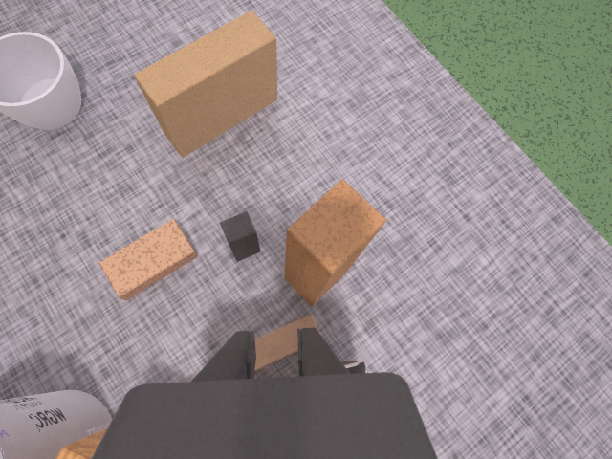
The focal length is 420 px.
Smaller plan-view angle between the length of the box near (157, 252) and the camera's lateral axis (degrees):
34
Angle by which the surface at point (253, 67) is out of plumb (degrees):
0
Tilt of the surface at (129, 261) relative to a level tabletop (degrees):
0
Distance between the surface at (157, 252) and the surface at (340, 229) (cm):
16.2
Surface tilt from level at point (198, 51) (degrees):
0
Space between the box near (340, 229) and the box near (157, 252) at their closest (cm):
6.6
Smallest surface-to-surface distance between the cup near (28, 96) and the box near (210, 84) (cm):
6.3
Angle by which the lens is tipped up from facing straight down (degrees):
17
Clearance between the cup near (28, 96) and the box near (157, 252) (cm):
11.6
